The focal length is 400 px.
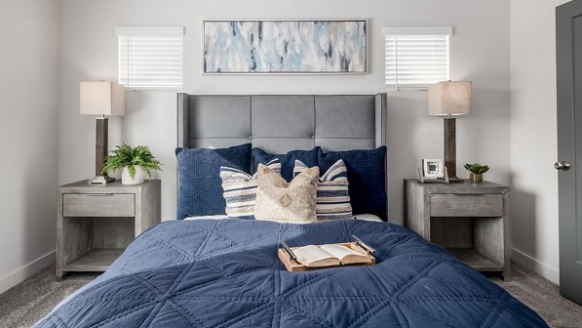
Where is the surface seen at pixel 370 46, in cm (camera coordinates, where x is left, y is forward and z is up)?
(-69, 349, 102)

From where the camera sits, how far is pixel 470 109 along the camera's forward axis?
3.16 m

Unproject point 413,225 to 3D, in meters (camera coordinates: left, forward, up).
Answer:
(-0.98, 3.21, -0.48)

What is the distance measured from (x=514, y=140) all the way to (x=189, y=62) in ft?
9.44

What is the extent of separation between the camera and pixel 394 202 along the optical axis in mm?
3501

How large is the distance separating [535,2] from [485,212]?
67.7 inches

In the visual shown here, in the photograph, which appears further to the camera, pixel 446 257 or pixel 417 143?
pixel 417 143

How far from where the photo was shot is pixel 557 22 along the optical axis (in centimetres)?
273

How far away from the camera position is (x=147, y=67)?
138 inches

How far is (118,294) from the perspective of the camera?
1.17m

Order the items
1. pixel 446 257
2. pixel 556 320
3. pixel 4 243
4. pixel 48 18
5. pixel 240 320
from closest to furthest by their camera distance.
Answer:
pixel 240 320, pixel 446 257, pixel 556 320, pixel 4 243, pixel 48 18

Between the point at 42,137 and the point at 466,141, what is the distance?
11.6ft

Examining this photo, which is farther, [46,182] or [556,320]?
[46,182]

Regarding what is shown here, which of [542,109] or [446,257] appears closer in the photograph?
[446,257]

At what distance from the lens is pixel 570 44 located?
261cm

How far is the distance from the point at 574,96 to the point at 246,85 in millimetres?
2396

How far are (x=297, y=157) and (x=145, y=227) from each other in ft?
4.18

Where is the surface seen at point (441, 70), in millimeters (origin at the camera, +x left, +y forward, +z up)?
(-1315, 3530, 815)

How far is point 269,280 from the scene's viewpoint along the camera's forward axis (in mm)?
1267

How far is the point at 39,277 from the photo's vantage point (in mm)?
3059

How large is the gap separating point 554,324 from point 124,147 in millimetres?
3118

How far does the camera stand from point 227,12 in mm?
3473

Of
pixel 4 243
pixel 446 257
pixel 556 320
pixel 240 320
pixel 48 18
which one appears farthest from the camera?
pixel 48 18
